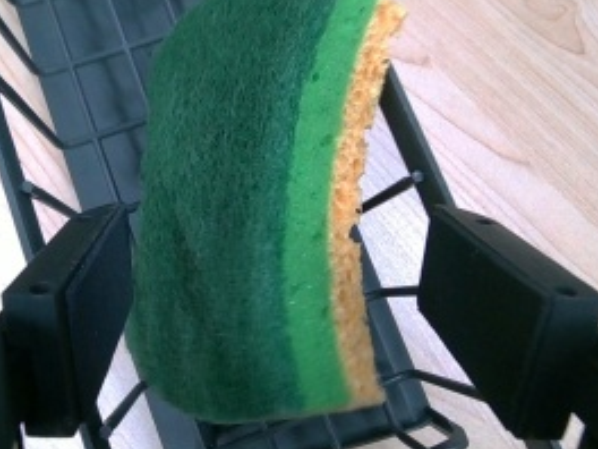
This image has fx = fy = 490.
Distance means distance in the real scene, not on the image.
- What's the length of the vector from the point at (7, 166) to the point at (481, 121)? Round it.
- 8 inches
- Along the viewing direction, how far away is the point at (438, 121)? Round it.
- 9 inches
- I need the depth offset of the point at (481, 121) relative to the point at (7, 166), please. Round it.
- 5 inches
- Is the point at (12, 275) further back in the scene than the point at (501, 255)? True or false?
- true
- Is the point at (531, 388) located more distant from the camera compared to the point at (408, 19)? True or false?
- false
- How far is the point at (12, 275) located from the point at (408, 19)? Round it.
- 8 inches
